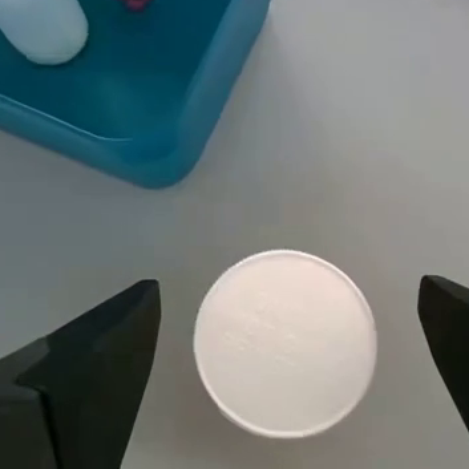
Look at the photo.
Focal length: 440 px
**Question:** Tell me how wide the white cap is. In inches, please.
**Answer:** Approx. 1.8 in

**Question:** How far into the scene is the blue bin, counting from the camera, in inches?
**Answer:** Approx. 7.5 in

